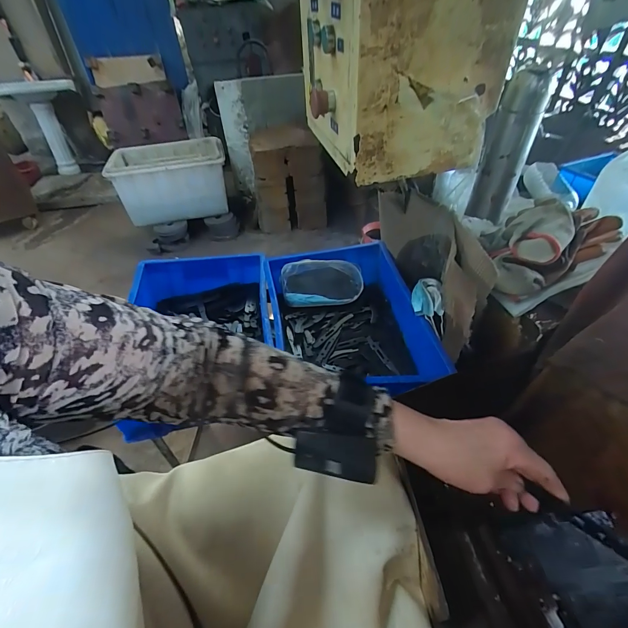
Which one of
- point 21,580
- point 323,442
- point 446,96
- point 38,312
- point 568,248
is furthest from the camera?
point 568,248

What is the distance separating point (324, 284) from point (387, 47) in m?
0.508

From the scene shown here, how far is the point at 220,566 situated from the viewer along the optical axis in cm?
32.0

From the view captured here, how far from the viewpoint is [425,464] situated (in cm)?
29.7

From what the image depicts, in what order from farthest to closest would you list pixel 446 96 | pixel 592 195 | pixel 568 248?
pixel 592 195 > pixel 568 248 > pixel 446 96

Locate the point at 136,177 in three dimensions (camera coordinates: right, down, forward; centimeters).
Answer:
(-104.1, -80.6, 199.3)

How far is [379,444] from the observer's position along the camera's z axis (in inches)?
11.70

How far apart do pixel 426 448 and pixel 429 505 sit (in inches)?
10.86

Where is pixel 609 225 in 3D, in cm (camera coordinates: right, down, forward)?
(45.0, -13.5, 51.6)

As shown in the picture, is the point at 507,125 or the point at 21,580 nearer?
the point at 21,580

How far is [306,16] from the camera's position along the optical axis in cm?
55.9

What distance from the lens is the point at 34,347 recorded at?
181 mm

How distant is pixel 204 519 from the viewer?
0.340 m

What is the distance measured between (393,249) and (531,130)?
1.089 ft

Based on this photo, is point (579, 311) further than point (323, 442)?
Yes

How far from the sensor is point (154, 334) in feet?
0.819

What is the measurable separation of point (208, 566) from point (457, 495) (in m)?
0.358

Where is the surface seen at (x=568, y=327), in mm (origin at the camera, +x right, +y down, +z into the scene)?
(338, 18, 450)

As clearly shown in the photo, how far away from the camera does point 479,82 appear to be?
43.2cm

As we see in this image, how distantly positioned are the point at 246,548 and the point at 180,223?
2.247 meters

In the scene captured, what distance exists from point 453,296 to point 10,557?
52.6cm

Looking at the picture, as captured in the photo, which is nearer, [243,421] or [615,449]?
[243,421]

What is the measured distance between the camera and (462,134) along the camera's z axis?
0.462 meters
